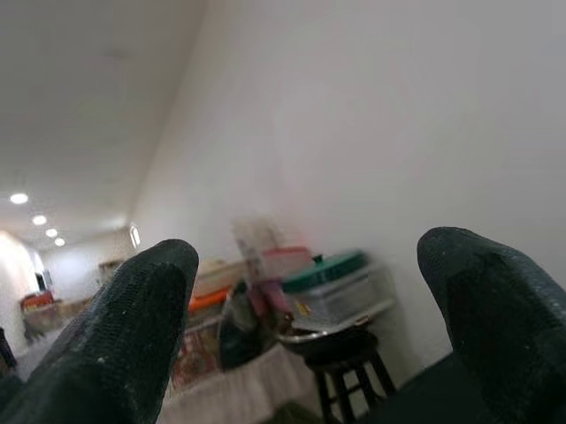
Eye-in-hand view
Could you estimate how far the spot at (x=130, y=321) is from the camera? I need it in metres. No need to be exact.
0.07m

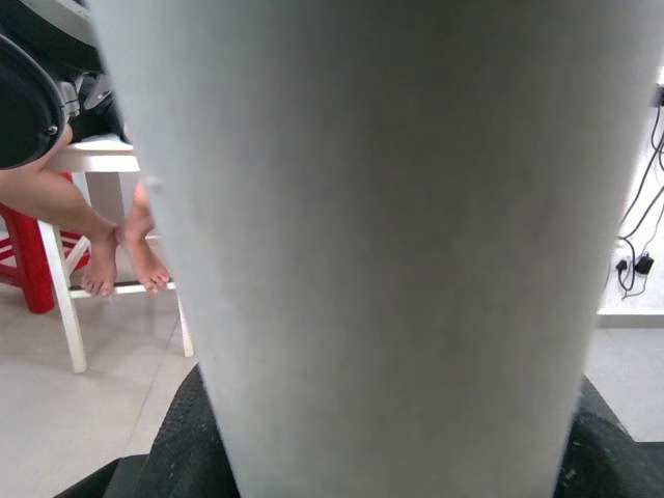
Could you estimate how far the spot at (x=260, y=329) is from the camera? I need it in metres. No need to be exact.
0.05m

